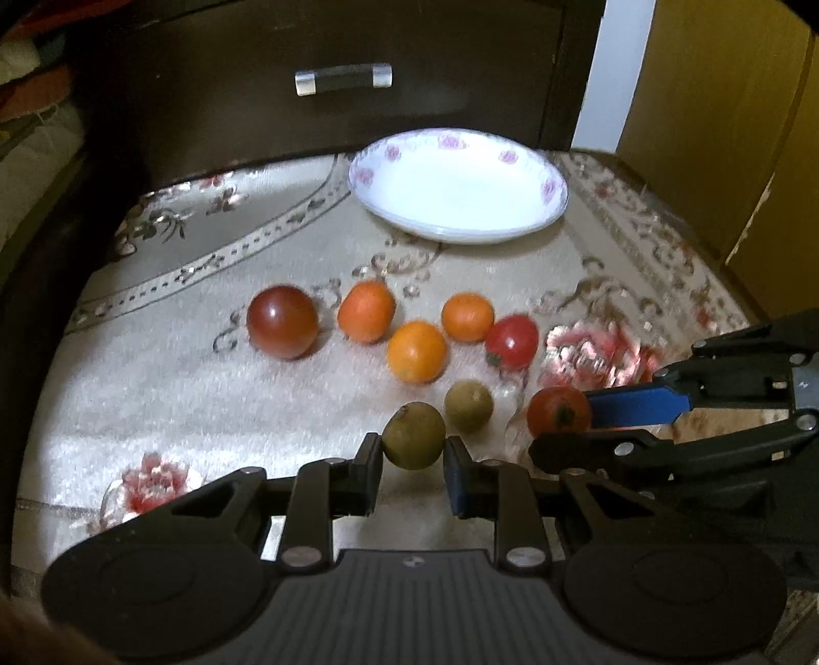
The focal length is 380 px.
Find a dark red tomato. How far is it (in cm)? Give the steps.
Pixel: (513, 340)
Opposite edges: (512, 315), (512, 370)
Span in pixels = 370 − 315 = 55 px
Real span ≈ 3.0 cm
Distance from the camera = focal length × real span / span in pixels = 380 × 3.0 / 55 = 20.7 cm
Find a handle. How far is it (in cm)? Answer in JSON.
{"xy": [376, 74], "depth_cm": 27.6}
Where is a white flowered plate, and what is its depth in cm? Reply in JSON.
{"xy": [450, 185], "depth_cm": 31.3}
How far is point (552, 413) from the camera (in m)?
0.148
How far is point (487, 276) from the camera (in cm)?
25.7
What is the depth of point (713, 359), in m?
0.118
